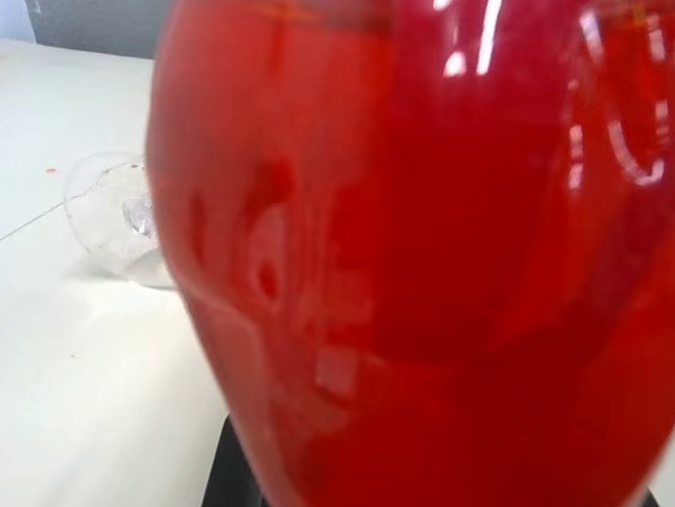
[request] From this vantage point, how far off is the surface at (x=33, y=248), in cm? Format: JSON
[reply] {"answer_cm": 32.1}
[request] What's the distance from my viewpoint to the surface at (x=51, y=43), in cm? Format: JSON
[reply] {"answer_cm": 87.9}
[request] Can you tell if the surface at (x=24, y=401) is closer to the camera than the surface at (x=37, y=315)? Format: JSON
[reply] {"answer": true}
